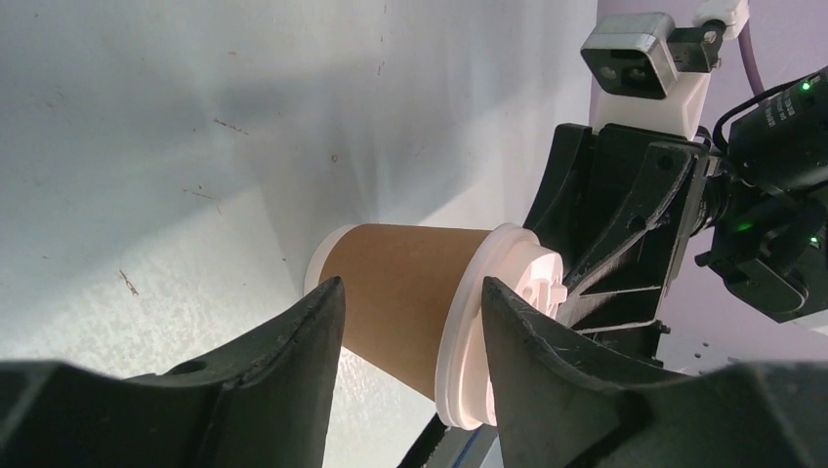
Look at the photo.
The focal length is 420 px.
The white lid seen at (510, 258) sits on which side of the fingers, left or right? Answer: right
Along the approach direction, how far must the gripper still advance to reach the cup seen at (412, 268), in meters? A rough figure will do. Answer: 0.02 m
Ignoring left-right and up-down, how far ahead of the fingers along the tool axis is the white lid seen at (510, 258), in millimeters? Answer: 18 mm
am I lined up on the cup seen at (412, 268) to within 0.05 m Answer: yes
